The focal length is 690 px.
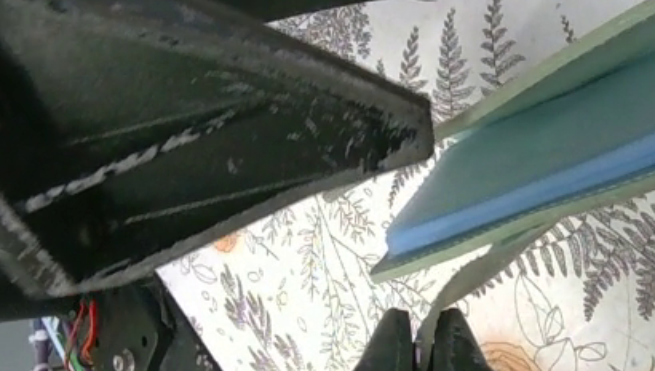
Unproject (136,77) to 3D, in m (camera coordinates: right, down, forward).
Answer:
(-0.034, -0.019, 0.132)

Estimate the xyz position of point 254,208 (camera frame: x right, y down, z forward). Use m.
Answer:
(-0.015, 0.005, 0.148)

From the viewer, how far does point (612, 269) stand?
0.669 feet

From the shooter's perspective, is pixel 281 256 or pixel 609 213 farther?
pixel 281 256

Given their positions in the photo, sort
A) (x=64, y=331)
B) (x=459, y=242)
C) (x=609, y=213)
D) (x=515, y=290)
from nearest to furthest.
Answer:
(x=459, y=242)
(x=609, y=213)
(x=515, y=290)
(x=64, y=331)

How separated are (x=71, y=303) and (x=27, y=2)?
1.174ft

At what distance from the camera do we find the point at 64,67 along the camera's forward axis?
5.17 inches

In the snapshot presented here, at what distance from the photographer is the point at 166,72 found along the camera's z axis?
0.432 ft

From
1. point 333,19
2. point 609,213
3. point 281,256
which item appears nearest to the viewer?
point 609,213

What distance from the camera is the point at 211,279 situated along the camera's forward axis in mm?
362

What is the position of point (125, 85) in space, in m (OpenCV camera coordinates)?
(-0.036, -0.018, 0.133)

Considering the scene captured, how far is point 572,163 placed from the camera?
14.1 cm

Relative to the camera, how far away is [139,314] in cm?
39.6

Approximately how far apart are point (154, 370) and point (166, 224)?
0.272 meters

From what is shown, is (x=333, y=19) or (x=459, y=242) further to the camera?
(x=333, y=19)

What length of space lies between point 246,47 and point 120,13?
0.021m

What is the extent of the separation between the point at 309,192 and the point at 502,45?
119 millimetres

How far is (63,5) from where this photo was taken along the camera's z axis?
0.115 metres

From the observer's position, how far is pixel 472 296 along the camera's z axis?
0.797ft

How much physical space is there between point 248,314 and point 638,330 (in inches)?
7.66

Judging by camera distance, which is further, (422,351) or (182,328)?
(182,328)

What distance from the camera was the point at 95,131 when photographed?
0.140 meters
